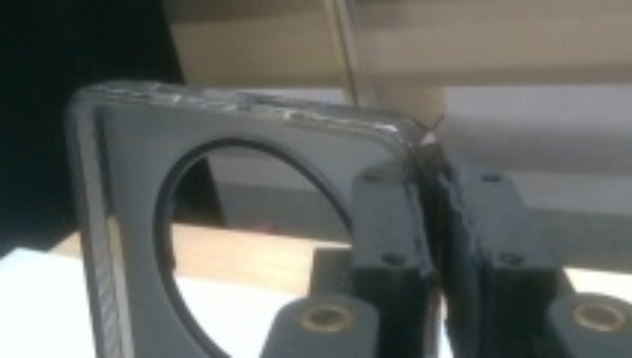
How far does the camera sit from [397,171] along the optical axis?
0.376ft

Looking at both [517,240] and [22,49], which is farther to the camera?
[22,49]

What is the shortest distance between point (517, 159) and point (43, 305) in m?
1.692

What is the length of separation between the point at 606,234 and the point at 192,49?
4.504ft

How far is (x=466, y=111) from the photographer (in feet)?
7.870

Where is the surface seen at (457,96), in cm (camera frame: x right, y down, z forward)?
(56.3, -32.5, 253.2)

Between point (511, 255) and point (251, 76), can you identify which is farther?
point (251, 76)

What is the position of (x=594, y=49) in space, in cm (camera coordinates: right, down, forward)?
(67.6, -31.5, 151.7)

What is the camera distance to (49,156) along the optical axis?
1.592 meters

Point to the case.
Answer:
(123, 258)

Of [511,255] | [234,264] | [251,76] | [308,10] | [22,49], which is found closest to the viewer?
[511,255]

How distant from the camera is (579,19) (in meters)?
1.498

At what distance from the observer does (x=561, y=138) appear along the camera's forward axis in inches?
81.15

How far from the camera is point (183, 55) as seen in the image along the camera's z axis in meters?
2.165

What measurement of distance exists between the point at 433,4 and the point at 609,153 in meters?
0.748

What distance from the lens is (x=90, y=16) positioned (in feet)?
4.944

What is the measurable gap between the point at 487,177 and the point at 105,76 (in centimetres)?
158.9

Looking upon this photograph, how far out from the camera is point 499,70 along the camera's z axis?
1.667 meters
